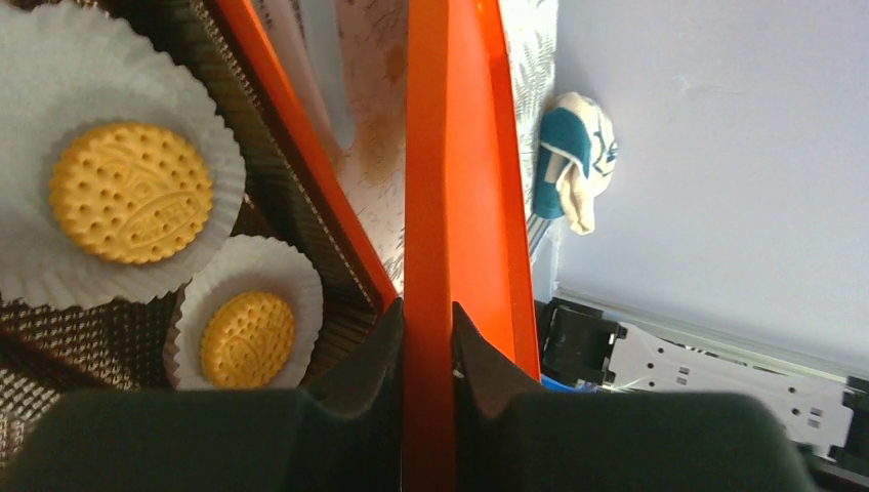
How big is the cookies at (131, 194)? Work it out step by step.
Real span ≈ 4.7 cm
Edge pixels: (131, 121), (131, 263)
Span in pixels = 263 − 121 = 142 px
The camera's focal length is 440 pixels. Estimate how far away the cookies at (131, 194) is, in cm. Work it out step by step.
Distance = focal length × real span ÷ span in pixels = 440 × 4.7 ÷ 142 = 14.6 cm
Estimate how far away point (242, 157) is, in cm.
17.0
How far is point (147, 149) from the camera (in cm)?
14.4
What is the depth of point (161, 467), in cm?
3.1
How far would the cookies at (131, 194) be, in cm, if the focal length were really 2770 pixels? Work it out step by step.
Distance = focal length × real span ÷ span in pixels = 2770 × 4.7 ÷ 142 = 91.7 cm
